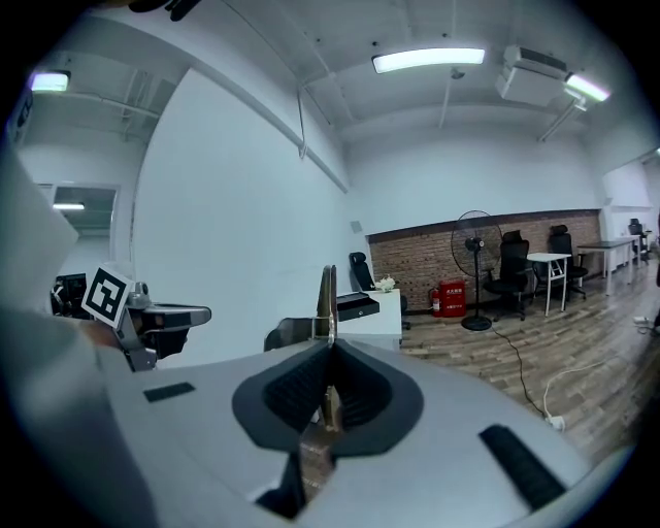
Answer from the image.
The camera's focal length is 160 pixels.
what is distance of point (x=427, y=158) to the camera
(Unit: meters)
Point (x=427, y=158) is at a depth of 2.024 meters.
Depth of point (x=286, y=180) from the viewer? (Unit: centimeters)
Looking through the camera, point (x=286, y=180) is about 103.6 centimeters away.
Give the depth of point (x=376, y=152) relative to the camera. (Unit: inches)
The range from the camera to point (x=376, y=152) is 92.2 inches.
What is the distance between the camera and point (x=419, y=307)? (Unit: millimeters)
From where the picture was taken, point (x=419, y=307) is about 2403 millimeters away.
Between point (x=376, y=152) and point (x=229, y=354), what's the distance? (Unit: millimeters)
The estimated distance from point (x=229, y=354) to point (x=376, y=152) is 3200 millimeters.
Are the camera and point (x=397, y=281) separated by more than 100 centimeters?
yes
